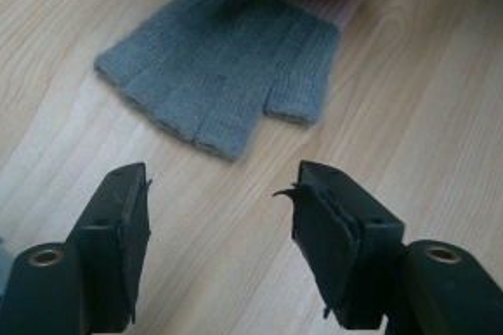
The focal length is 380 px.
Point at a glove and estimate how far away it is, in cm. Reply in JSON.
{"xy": [221, 70], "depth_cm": 20.3}
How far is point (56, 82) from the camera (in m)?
0.200
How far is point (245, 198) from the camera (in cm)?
18.5
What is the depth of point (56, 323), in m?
0.059
